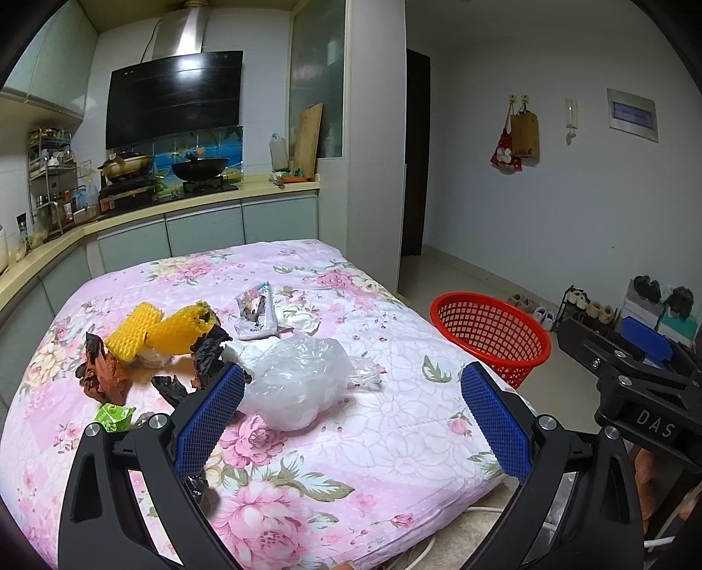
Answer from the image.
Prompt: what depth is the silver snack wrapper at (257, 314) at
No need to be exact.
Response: 13 in

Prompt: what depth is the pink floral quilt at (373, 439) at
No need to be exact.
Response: 8 in

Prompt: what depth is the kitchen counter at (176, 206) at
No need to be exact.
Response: 37 in

